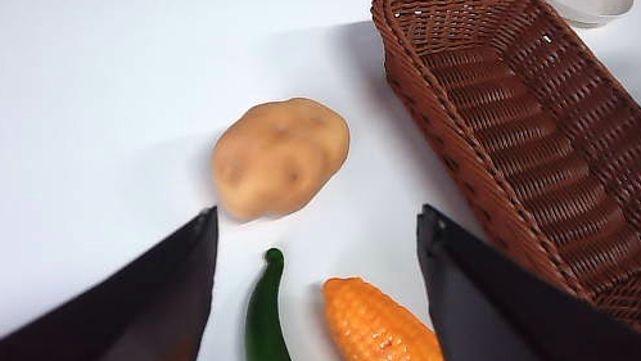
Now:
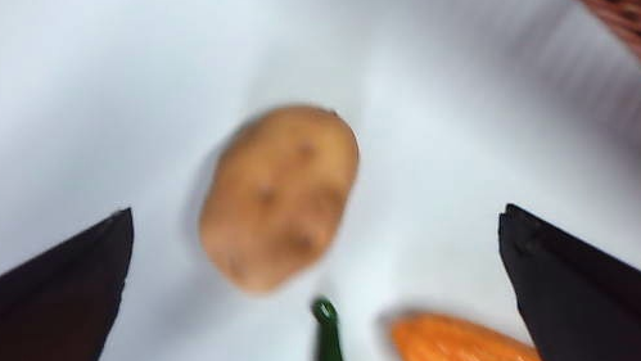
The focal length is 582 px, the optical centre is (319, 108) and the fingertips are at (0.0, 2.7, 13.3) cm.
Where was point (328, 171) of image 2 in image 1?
[327, 139]
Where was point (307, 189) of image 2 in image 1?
[310, 141]
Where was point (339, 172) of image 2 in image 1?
[335, 143]
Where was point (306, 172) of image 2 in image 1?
[312, 132]
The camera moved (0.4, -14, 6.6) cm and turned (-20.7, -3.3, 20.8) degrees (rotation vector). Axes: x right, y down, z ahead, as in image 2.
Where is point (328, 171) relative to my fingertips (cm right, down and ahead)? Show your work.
Same point in image 1: (327, 139)
Lens distortion: small
With the camera's turn undone = (327, 139) rotated by (20.7, 3.3, -20.8) degrees = (333, -84)
Disparity in y = -84 − 171 = -255 px
Pixels from centre = -84 − 108 = -192 px
Depth = (focal length × move down − pixels from centre × move ahead) ÷ disparity = (582 × (-14) − (-192) × 6.6) ÷ (-255) = (-8148 − (-1267.2)) ÷ (-255) = -6880.8 ÷ (-255) = 27.0 cm
Right of the camera = (x − centre x) × depth ÷ focal length = (328 − 319) × 27.0 ÷ 582 = 0.4 cm
Down from the camera = (y − centre y) × depth ÷ focal length = (171 − 108) × 27.0 ÷ 582 = 2.9 cm
From the fingertips = (right, down, depth) − fingertips = (0.4, 2.9, 27.0) − (0.0, 2.7, 13.3) = (0.4, 0.2, 13.7) cm
Between the fingers? no
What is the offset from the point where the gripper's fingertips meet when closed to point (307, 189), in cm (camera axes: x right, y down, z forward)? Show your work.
Same point in image 1: (310, 141)
Lens distortion: small
With the camera's turn undone = (310, 141) rotated by (20.7, 3.3, -20.8) degrees = (317, -75)
Disparity in y = -75 − 189 = -264 px
Pixels from centre = -75 − 108 = -183 px
Depth = (focal length × move down − pixels from centre × move ahead) ÷ disparity = (582 × (-14) − (-183) × 6.6) ÷ (-264) = (-8148 − (-1207.8)) ÷ (-264) = -6940.2 ÷ (-264) = 26.3 cm
Right of the camera = (x − centre x) × depth ÷ focal length = (307 − 319) × 26.3 ÷ 582 = -0.5 cm
Down from the camera = (y − centre y) × depth ÷ focal length = (189 − 108) × 26.3 ÷ 582 = 3.7 cm
From the fingertips = (right, down, depth) − fingertips = (-0.5, 3.7, 26.3) − (0.0, 2.7, 13.3) = (-0.5, 1.0, 13.0) cm
Between the fingers? no
